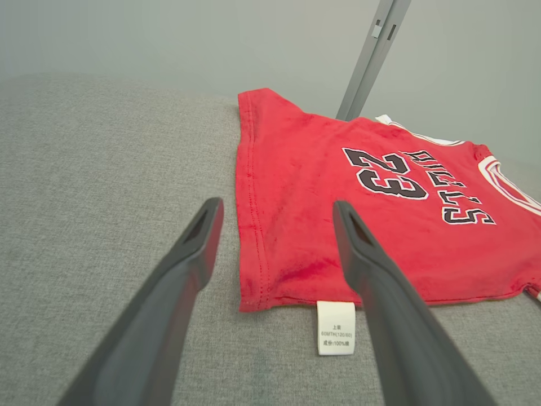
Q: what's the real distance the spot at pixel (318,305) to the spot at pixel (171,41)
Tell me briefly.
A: Straight line: 0.647 m.
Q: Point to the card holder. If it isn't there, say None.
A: None
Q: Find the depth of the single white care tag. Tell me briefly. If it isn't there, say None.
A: Maybe 0.172 m.
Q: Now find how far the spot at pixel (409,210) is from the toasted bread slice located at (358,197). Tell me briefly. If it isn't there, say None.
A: None
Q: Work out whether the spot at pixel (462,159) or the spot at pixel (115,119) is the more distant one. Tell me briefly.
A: The farther one is the spot at pixel (462,159).
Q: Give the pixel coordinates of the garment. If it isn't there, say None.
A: (297,192)
